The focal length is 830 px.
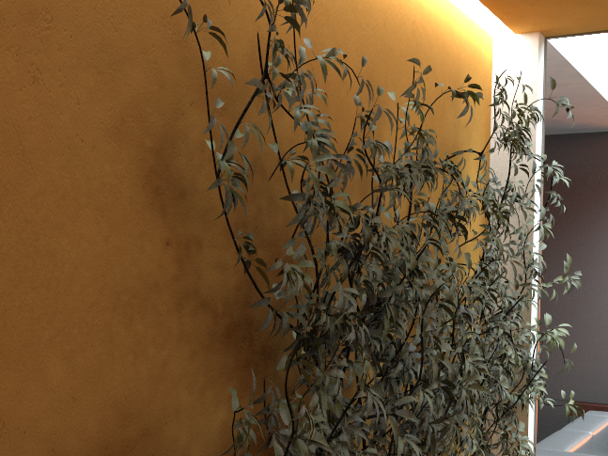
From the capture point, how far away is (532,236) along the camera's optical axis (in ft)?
14.4

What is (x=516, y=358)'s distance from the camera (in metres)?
3.24

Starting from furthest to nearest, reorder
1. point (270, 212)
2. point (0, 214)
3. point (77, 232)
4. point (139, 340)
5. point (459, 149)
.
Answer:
point (459, 149), point (270, 212), point (139, 340), point (77, 232), point (0, 214)

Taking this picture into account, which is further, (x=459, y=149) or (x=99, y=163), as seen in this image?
(x=459, y=149)

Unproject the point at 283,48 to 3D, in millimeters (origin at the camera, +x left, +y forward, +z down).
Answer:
(55, 2273, -481)

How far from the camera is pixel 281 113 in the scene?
2.71 m

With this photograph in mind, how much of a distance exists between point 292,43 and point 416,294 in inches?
36.1

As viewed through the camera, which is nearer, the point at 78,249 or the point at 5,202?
the point at 5,202

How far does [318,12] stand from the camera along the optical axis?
2.92m

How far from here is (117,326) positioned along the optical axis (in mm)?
2053

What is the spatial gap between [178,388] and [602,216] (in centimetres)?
586

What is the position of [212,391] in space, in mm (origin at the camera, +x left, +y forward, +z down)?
(262, 2379, 470)

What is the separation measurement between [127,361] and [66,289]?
0.28 meters

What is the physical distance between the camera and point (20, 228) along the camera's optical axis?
1.80 m

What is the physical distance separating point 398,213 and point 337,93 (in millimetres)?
573

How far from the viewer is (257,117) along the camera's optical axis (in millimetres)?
2591

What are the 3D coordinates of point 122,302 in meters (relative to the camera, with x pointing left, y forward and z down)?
(0.45, 2.07, 0.18)

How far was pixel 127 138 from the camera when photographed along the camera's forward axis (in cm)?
209

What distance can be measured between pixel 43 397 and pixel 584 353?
627cm

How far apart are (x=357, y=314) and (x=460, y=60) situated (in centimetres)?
198

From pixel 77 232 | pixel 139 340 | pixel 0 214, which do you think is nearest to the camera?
pixel 0 214

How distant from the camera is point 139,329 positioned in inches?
83.5

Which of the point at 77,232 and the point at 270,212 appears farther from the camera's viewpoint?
the point at 270,212
